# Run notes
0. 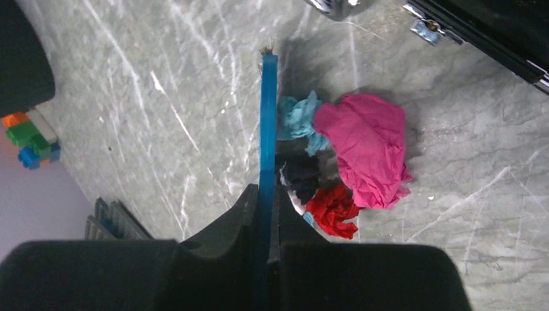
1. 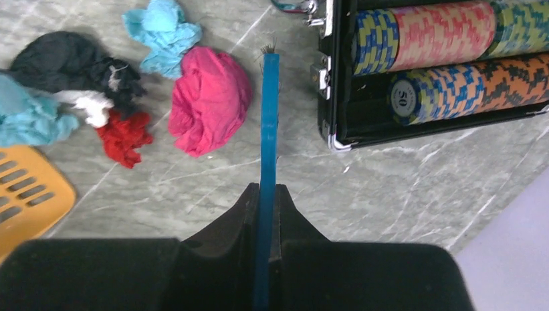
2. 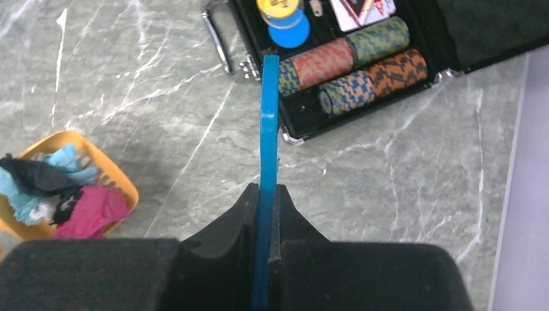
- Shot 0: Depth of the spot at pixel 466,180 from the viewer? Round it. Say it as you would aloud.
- seven inches
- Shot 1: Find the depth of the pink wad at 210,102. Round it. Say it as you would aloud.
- seven inches
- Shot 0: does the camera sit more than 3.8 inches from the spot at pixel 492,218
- yes
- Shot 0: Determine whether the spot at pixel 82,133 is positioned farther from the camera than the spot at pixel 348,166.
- yes
